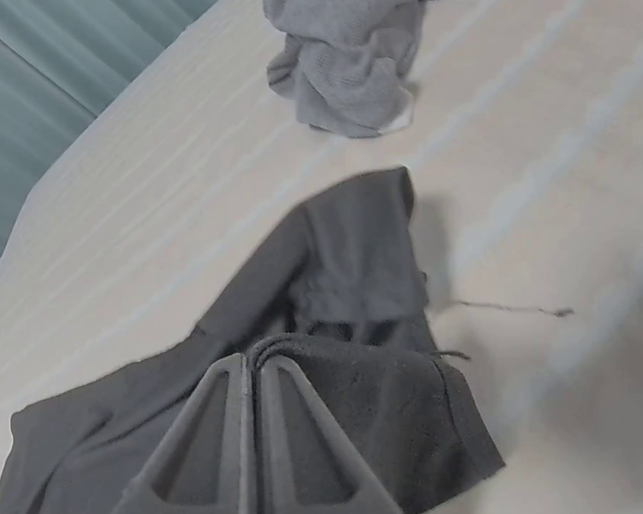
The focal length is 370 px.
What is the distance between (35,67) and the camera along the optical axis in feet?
3.447

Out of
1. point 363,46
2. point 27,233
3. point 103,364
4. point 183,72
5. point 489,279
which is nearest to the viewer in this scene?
point 489,279

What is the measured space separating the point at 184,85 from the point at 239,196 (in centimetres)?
42.2

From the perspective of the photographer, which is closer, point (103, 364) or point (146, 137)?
point (103, 364)

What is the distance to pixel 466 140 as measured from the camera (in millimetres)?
240

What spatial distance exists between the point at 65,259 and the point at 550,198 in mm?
655

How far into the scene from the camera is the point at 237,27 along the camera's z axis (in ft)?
2.049

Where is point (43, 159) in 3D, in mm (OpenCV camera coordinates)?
(-1254, -396, 1345)

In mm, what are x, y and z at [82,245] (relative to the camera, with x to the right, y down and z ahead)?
(-379, -4, 524)

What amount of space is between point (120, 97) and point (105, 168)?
18.85 inches

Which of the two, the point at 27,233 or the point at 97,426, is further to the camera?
the point at 27,233

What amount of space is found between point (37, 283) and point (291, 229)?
2.054 feet

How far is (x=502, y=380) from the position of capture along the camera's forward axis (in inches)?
6.85

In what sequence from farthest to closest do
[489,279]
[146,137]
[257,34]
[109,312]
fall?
[146,137] > [257,34] > [109,312] > [489,279]

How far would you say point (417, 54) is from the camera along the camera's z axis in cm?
30.4

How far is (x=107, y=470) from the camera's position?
263 mm

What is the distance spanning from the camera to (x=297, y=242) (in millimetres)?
208

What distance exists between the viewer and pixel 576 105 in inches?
7.96

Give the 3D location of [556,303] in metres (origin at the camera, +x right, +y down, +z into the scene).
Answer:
(0.114, 0.026, 0.174)

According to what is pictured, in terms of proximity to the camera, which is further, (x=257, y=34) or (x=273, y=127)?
(x=257, y=34)

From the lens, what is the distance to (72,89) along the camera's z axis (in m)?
1.178

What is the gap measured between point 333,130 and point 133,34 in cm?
130.7

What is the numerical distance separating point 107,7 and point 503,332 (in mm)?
1513
